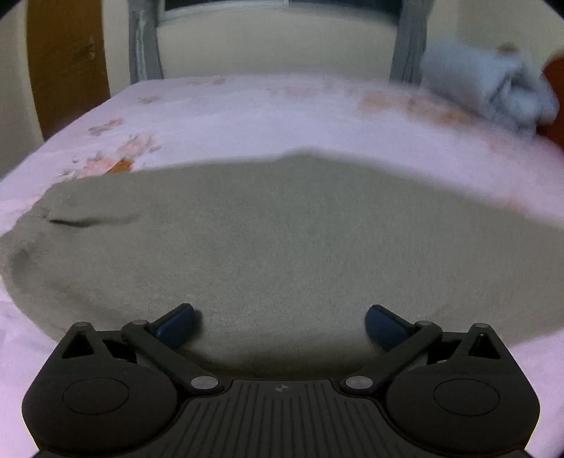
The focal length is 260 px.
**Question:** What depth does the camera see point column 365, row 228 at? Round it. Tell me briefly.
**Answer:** From the lens, point column 365, row 228 is about 22 centimeters away.

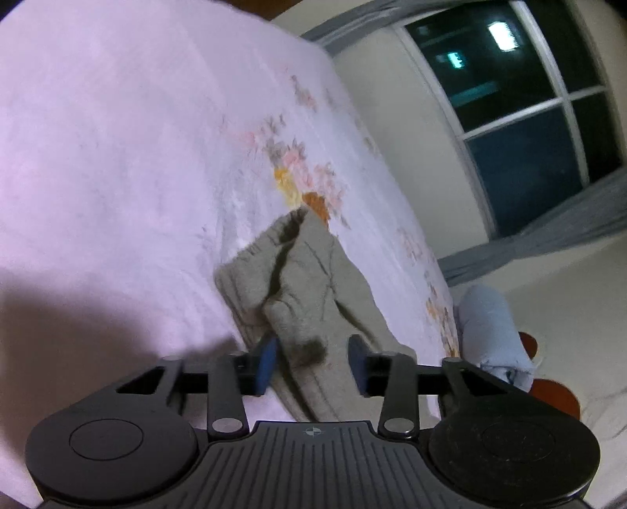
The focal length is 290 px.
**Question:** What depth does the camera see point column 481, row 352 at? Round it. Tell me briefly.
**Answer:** From the lens, point column 481, row 352 is about 106 centimeters away.

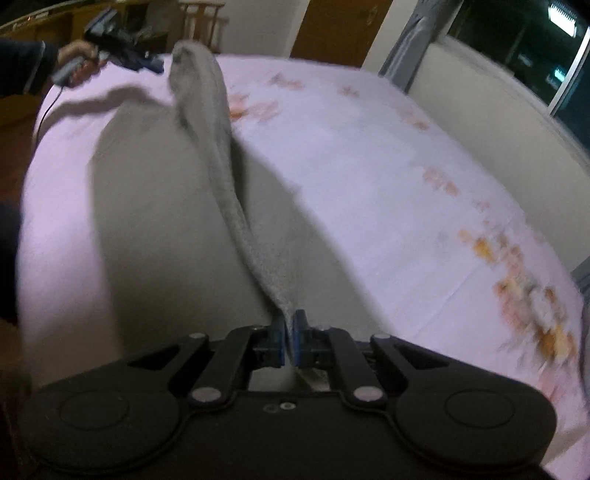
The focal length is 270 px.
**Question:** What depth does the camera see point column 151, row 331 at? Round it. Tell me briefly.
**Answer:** From the lens, point column 151, row 331 is about 20 centimeters away.

